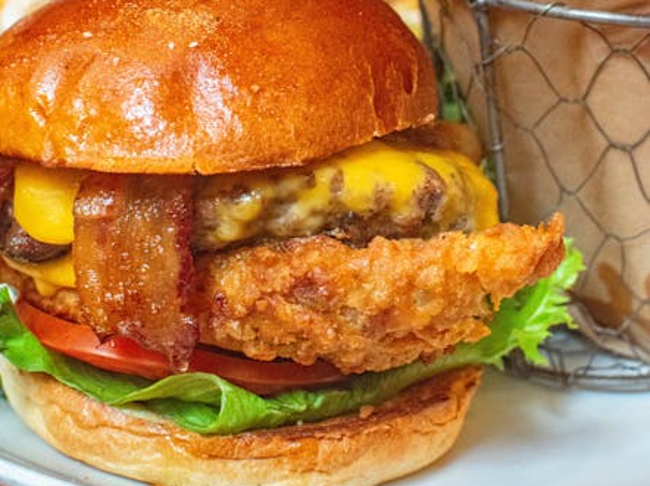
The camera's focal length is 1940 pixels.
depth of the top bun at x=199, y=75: 44 cm
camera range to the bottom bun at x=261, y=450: 45 cm
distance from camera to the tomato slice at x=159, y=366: 46 cm
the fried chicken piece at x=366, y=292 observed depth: 44 cm
